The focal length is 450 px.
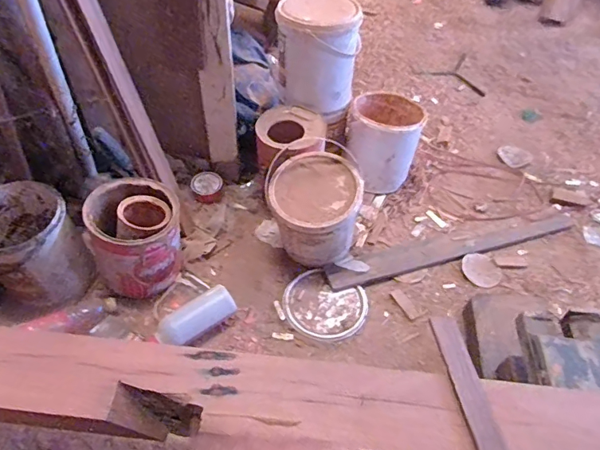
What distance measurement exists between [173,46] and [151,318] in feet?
1.83

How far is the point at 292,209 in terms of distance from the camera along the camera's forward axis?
908 millimetres

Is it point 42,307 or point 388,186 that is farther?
point 388,186

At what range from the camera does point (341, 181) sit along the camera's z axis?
36.45 inches

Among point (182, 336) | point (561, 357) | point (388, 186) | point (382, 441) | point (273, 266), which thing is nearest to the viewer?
point (382, 441)

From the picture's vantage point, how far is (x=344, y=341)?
910 millimetres

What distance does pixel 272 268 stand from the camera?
1.04 meters

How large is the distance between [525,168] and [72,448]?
4.162ft

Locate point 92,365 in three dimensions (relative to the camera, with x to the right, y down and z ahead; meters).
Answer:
(-0.268, 0.181, 0.566)

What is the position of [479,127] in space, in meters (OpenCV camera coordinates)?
(0.539, -0.290, 1.388)

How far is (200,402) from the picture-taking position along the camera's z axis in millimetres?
540

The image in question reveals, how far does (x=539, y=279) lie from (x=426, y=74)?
83.3 centimetres

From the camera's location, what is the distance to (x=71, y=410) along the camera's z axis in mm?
537

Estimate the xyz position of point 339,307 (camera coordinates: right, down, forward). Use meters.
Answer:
(0.083, 0.175, 0.949)

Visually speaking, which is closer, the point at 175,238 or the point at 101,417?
the point at 101,417

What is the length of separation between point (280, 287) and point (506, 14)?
1.62 meters

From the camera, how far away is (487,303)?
3.045 ft

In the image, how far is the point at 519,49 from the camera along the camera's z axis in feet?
5.65

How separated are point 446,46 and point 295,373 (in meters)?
1.54

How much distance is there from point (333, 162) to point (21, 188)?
2.127ft

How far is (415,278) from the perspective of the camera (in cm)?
101.7

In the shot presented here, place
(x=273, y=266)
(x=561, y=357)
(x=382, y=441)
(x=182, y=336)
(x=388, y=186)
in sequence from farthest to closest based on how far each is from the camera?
(x=388, y=186), (x=273, y=266), (x=182, y=336), (x=561, y=357), (x=382, y=441)

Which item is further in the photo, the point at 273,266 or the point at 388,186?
the point at 388,186
